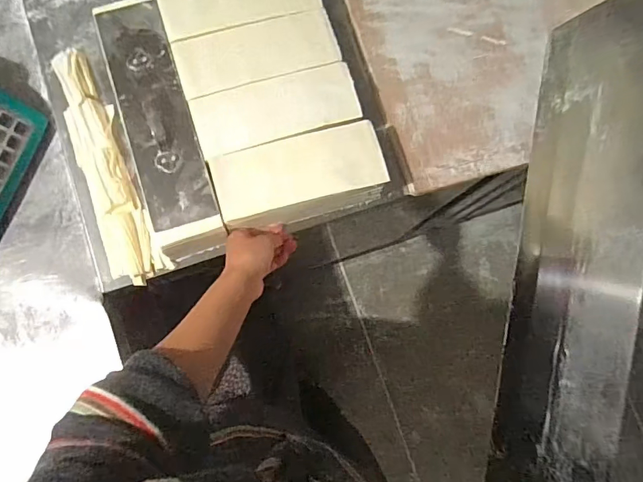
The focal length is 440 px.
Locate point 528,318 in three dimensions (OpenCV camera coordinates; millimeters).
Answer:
(185, 72, 420)

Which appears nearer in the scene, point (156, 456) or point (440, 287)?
point (156, 456)

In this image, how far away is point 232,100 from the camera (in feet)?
1.82

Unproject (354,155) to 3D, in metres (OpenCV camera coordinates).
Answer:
(0.037, -0.103, 0.555)

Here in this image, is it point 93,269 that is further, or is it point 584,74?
point 93,269

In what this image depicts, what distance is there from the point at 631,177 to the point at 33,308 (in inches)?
25.89

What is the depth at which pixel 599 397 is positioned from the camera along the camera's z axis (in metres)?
0.34

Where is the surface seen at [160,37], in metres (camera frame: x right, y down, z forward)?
(-0.206, -0.258, 0.559)

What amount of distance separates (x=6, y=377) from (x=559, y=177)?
0.68 meters

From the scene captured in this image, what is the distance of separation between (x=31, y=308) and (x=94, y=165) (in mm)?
211

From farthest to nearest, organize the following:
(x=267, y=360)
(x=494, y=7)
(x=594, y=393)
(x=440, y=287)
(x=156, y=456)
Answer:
(x=440, y=287) → (x=267, y=360) → (x=494, y=7) → (x=594, y=393) → (x=156, y=456)

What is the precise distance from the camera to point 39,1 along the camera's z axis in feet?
2.05

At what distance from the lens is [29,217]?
581 mm

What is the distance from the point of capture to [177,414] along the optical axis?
0.35m

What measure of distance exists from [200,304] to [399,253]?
3.448 ft

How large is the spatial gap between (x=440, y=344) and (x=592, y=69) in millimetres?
1146

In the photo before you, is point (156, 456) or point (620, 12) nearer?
point (156, 456)

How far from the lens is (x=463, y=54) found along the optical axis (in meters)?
0.68

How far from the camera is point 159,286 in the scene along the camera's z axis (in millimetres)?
578

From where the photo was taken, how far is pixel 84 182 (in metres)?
0.58

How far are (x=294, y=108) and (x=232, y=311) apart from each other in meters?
0.27

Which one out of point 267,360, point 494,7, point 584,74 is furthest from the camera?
point 267,360

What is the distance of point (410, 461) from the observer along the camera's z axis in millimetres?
1310
